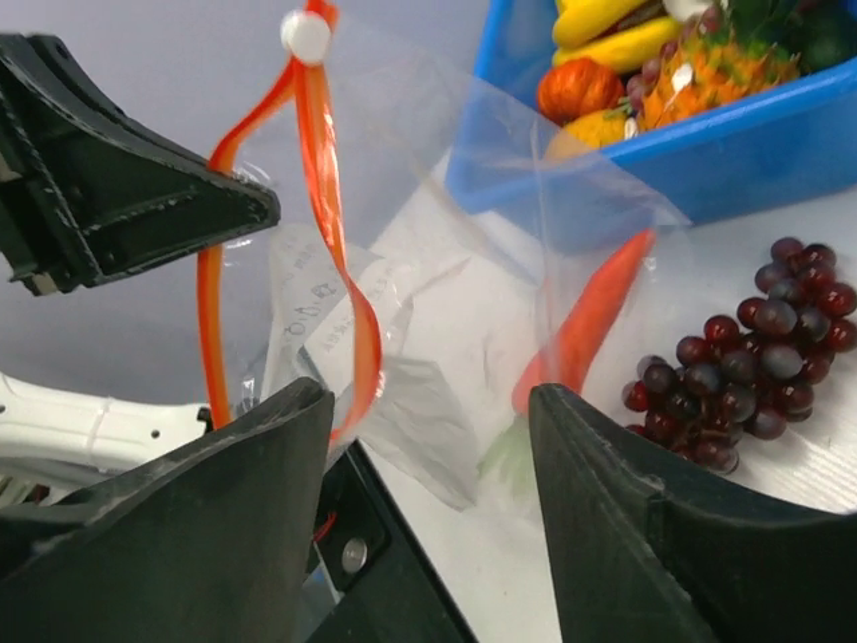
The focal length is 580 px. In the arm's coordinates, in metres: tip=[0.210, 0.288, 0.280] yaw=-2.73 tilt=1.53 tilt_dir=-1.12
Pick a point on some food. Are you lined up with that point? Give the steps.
Food: pixel (581, 86)
Going straight down, the gripper lands at: (746, 581)
Gap right in the image ≈ 0.001 m
Gap up in the image ≈ 0.392 m
Image right, in the arm's axes = (cos(yaw), sin(yaw)) = (cos(-2.73), sin(-2.73)) = (-0.916, -0.400)
Image up, in the arm's axes = (-sin(yaw), cos(yaw)) = (0.400, -0.916)
Move = gap right · image right + gap up · image up = 0.001 · (-0.916, -0.400) + 0.392 · (0.400, -0.916) = (0.156, -0.359) m
New position = tip + move = (0.210, 0.288) + (0.156, -0.359) = (0.366, -0.071) m
Distance to move = √(0.156² + (-0.359)²) = 0.391 m
Lined up (within 0.02 m)? 0.391 ≥ 0.02, so no
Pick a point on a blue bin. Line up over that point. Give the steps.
Blue bin: pixel (782, 148)
Going straight down, the gripper lands at: (746, 581)
Gap right in the image ≈ 0.107 m
Gap up in the image ≈ 0.213 m
Image right, in the arm's axes = (cos(yaw), sin(yaw)) = (cos(-2.73), sin(-2.73)) = (-0.916, -0.400)
Image up, in the arm's axes = (-sin(yaw), cos(yaw)) = (0.400, -0.916)
Move = gap right · image right + gap up · image up = 0.107 · (-0.916, -0.400) + 0.213 · (0.400, -0.916) = (-0.013, -0.238) m
New position = tip + move = (0.210, 0.288) + (-0.013, -0.238) = (0.197, 0.050) m
Distance to move = √((-0.013)² + (-0.238)²) = 0.238 m
Lined up to begin with (within 0.02 m)? 0.238 ≥ 0.02, so no
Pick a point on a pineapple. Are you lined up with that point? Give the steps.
Pineapple: pixel (715, 67)
Going straight down, the gripper lands at: (746, 581)
Gap right in the image ≈ 0.095 m (measured parallel to the ground, though from here the point appears left of the landing spot)
Gap up in the image ≈ 0.265 m
Image right, in the arm's axes = (cos(yaw), sin(yaw)) = (cos(-2.73), sin(-2.73)) = (-0.916, -0.400)
Image up, in the arm's axes = (-sin(yaw), cos(yaw)) = (0.400, -0.916)
Move = gap right · image right + gap up · image up = 0.095 · (-0.916, -0.400) + 0.265 · (0.400, -0.916) = (0.019, -0.281) m
New position = tip + move = (0.210, 0.288) + (0.019, -0.281) = (0.229, 0.007) m
Distance to move = √(0.019² + (-0.281)²) = 0.282 m
Lined up (within 0.02 m)? 0.282 ≥ 0.02, so no
